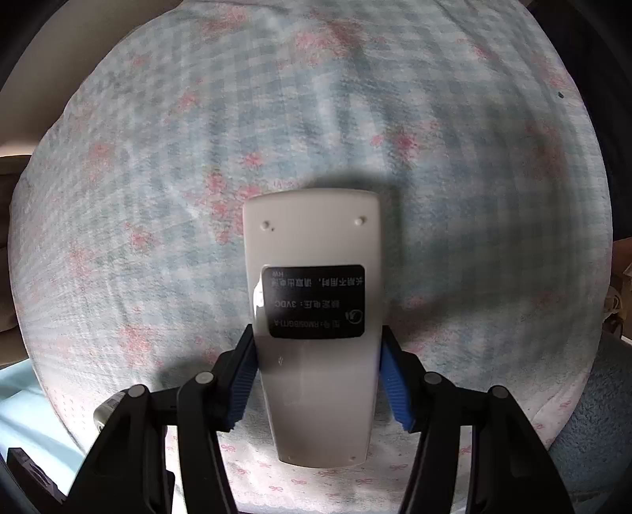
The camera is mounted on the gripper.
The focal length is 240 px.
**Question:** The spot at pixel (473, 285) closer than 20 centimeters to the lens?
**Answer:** Yes.

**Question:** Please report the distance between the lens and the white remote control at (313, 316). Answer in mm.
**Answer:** Depth: 94 millimeters.

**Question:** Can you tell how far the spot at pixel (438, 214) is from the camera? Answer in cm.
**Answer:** Looks like 13.3 centimeters.

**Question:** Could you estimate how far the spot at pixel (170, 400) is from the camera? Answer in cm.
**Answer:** I'd say 6.2 centimeters.

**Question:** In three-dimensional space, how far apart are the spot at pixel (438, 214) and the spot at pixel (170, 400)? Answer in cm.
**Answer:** Roughly 16.3 centimeters.

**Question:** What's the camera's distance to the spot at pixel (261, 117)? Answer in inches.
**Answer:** The depth is 5.2 inches.

